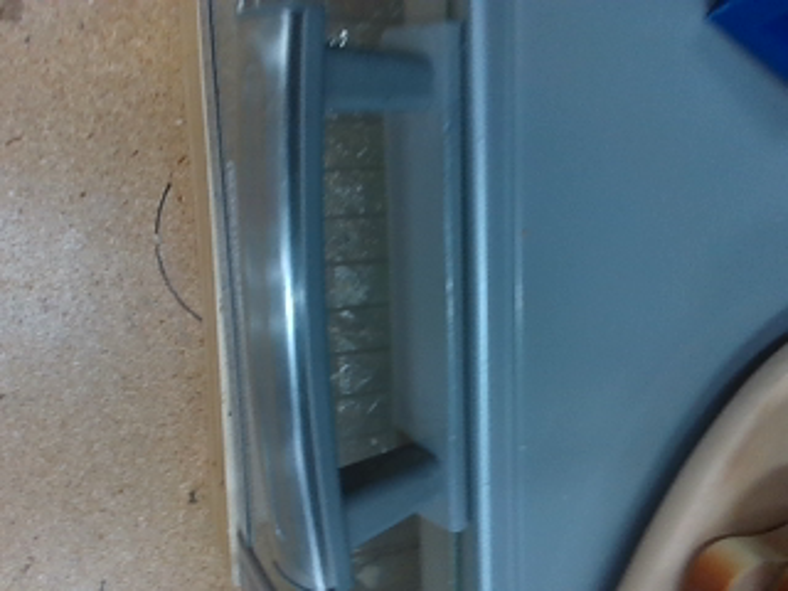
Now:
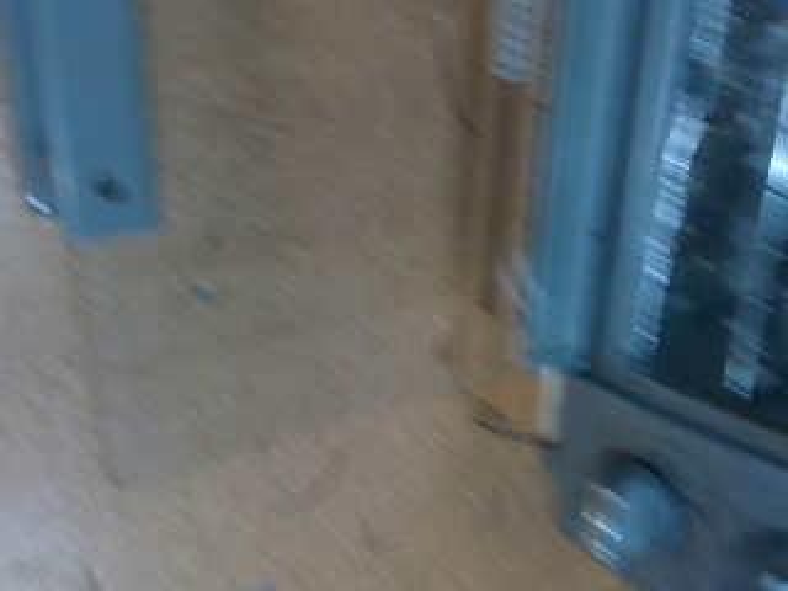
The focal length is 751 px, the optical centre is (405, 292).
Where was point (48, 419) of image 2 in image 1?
out of view
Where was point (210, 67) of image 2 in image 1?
out of view
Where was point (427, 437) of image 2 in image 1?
[181, 571]
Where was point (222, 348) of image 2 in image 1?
out of view
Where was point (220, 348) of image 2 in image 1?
out of view
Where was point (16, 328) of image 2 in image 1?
out of view
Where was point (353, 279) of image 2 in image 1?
[94, 437]
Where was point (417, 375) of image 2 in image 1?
[165, 518]
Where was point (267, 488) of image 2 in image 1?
out of view
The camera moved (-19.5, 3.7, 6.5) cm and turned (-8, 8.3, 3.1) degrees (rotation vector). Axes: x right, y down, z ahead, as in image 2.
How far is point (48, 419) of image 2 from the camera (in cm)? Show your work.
Match in image 1: out of view, so can't triangulate
Depth by eye: about 26.7 cm
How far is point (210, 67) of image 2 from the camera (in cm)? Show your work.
Match in image 1: out of view, so can't triangulate
Depth by eye: about 25.4 cm
